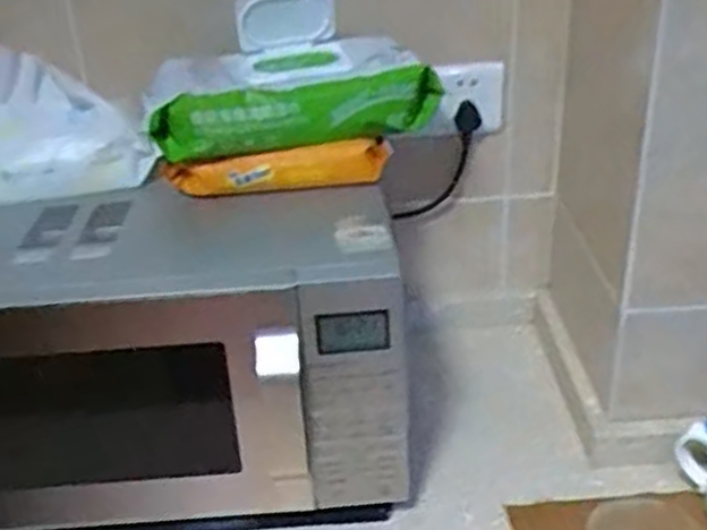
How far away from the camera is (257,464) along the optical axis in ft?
2.564

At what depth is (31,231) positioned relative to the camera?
0.803 meters

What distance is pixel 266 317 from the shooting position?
700mm

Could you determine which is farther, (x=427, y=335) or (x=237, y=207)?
(x=427, y=335)

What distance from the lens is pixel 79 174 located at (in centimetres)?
85.2

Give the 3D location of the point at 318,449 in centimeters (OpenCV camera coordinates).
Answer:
(-3.2, 17.1, 77.5)

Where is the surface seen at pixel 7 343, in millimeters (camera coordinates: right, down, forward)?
(-296, 67, 703)

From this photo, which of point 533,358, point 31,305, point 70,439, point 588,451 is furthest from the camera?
point 533,358

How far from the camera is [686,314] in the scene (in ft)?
2.721

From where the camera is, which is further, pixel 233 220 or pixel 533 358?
pixel 533 358

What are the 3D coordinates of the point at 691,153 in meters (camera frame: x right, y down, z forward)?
(0.304, -0.100, 0.759)

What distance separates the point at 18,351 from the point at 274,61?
393 mm

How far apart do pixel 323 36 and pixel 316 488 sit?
0.469 meters

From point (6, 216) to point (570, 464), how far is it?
0.648 metres

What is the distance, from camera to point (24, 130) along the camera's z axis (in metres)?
0.828

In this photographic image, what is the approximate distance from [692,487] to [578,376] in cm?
20.2

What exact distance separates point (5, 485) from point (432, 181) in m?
0.594

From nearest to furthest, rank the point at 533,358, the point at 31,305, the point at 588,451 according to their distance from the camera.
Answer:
the point at 31,305 → the point at 588,451 → the point at 533,358

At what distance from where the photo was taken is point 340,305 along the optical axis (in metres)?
0.714

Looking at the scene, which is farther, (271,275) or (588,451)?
(588,451)

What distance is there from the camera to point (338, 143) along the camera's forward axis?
85.0 centimetres

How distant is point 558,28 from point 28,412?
2.296ft

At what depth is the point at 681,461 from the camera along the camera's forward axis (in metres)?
0.861
